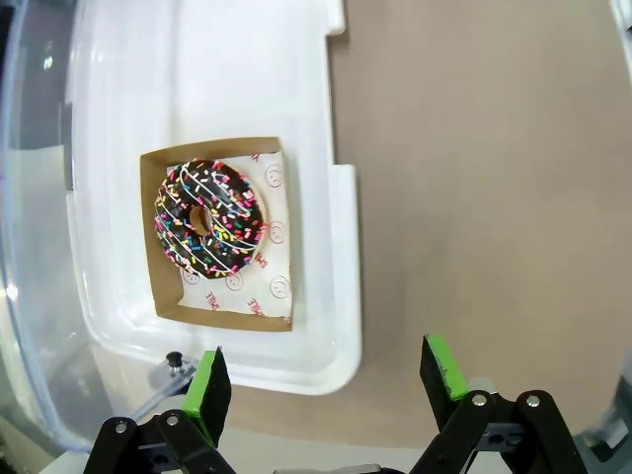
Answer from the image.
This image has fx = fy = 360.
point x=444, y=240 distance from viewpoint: 25 centimetres
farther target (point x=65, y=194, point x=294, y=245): Point x=65, y=194
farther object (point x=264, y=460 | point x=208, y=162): Point x=264, y=460
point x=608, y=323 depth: 23 centimetres
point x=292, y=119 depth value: 26 centimetres
